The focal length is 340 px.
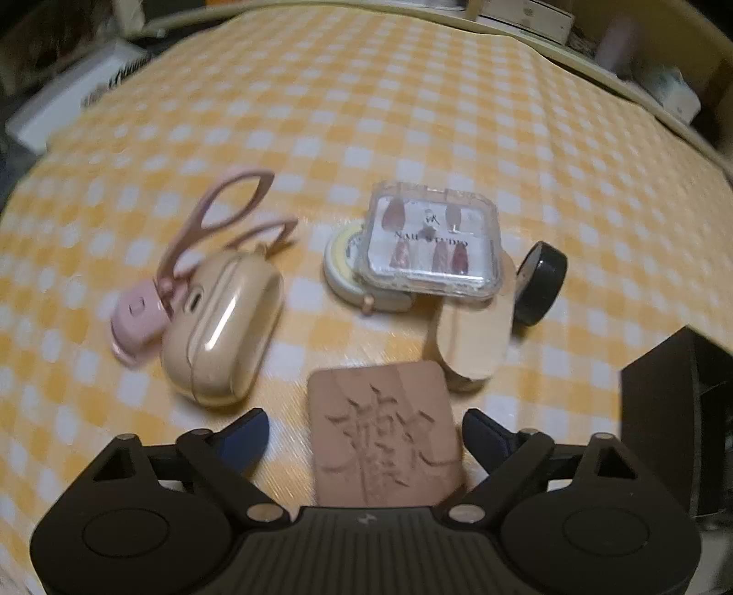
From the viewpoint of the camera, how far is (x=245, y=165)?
0.210 metres

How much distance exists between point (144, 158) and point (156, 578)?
285mm

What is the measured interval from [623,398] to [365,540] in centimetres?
20.9

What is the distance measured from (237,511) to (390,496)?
0.266ft

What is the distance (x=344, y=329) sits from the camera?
0.582 feet

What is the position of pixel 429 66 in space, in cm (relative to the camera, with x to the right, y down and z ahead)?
(6.9, -29.0, 28.2)

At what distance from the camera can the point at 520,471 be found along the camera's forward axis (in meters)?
0.075

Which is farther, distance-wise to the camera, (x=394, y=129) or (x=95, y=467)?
(x=394, y=129)

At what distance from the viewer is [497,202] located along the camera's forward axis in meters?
0.224

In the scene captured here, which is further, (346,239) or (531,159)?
(531,159)

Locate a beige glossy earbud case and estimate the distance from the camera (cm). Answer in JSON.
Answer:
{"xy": [225, 330], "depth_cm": 13.2}

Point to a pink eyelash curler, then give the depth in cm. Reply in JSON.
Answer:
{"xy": [183, 275], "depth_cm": 15.1}

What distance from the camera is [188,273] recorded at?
0.498ft

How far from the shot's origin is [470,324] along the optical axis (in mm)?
162

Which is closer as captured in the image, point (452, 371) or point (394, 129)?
point (452, 371)

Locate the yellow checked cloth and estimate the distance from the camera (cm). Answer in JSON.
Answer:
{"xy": [412, 105], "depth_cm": 25.1}

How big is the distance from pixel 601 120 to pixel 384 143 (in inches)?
12.73

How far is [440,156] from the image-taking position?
9.14 inches

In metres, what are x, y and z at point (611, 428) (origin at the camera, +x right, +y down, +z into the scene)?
(0.155, 0.059, 0.170)

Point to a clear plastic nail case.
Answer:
(431,243)

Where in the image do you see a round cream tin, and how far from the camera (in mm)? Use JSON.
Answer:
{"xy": [348, 270], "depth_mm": 176}

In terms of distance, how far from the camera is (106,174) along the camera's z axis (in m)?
0.195
